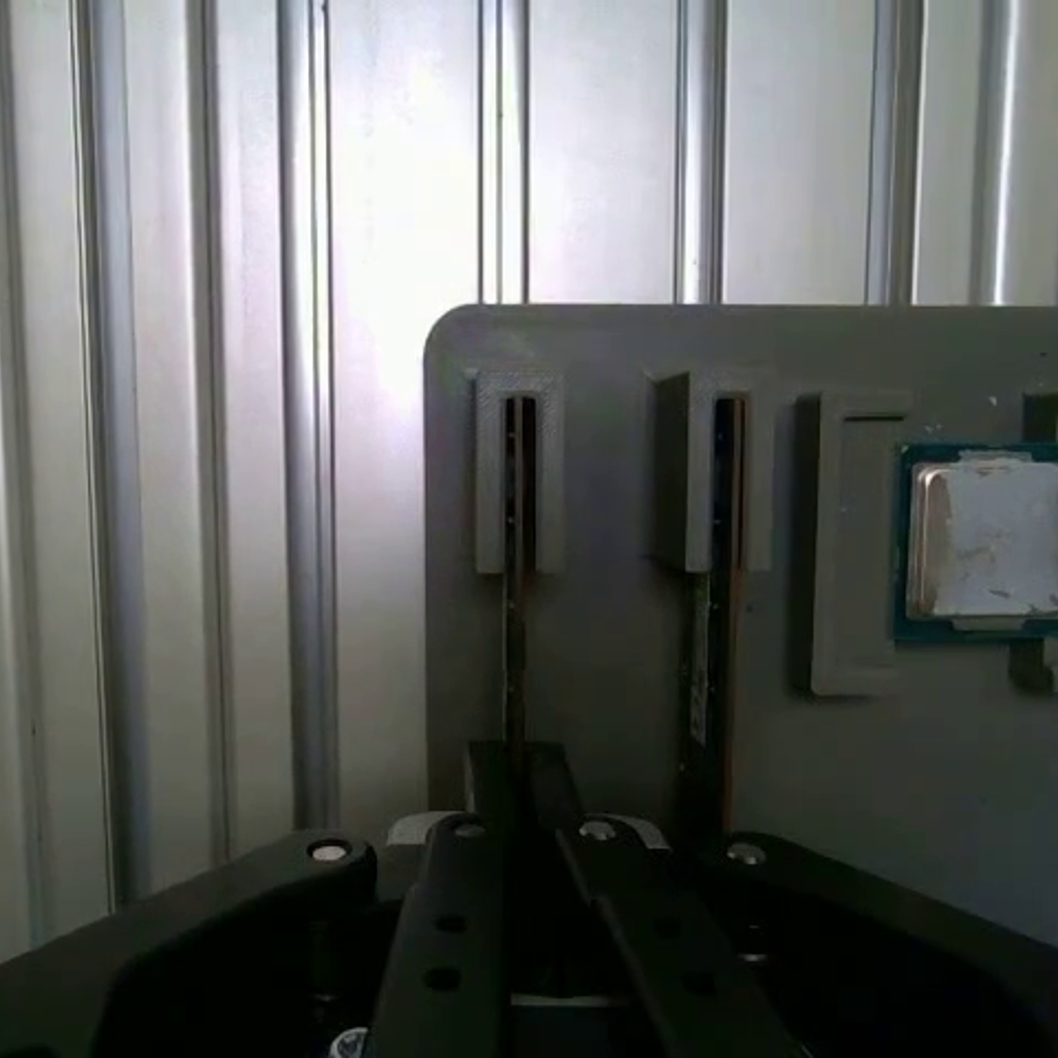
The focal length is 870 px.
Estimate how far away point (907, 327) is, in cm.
16.6
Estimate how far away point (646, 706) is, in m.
0.171
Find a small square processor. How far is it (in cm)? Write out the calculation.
Pixel: (990, 516)
Opposite edges: (991, 448), (991, 638)
Size in pixels = 638 - 448 = 190 px
Physical size ≈ 3.6 cm
Distance = focal length · physical size / size in pixels = 870 · 3.6 / 190 = 16.5 cm
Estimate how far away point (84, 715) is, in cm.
17.9
